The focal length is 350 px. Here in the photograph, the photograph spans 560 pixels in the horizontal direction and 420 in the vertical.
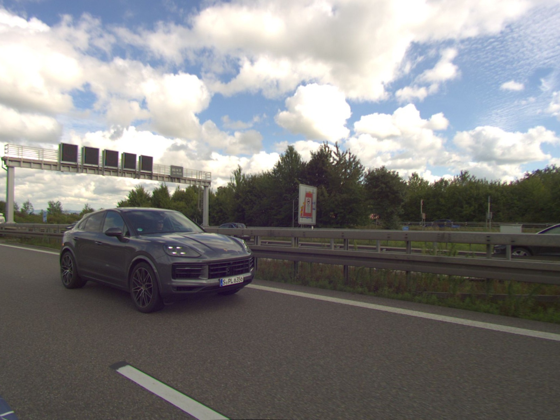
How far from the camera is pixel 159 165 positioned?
37044 mm

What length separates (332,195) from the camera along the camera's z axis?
34.5 meters

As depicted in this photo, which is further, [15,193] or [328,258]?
[15,193]

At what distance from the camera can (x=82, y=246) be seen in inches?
263

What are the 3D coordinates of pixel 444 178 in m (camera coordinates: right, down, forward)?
(26.59, -4.94, 58.75)

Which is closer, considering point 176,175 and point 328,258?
point 328,258

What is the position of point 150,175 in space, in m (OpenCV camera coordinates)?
(-13.77, -3.52, 36.27)

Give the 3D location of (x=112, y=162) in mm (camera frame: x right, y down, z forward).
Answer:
(-15903, -4433, 32231)

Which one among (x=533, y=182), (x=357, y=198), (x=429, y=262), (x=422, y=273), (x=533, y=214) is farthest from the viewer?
(x=533, y=182)

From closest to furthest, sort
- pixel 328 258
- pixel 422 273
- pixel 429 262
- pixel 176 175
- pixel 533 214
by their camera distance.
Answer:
1. pixel 429 262
2. pixel 422 273
3. pixel 328 258
4. pixel 176 175
5. pixel 533 214

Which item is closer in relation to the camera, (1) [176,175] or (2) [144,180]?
(2) [144,180]

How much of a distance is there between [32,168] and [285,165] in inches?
968

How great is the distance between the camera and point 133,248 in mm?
7030

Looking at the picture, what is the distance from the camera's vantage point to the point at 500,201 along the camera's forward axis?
158 feet

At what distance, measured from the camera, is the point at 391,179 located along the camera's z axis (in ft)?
104

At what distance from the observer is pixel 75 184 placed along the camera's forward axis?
3011 cm

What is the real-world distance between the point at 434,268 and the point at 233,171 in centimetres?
4561

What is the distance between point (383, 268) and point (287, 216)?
33.4 metres

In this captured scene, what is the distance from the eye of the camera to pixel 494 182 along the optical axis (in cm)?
5586

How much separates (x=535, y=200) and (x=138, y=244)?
5433 centimetres

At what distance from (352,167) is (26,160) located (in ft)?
97.6

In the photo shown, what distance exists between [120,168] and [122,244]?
97.5 feet

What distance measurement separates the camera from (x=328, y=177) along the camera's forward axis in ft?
132
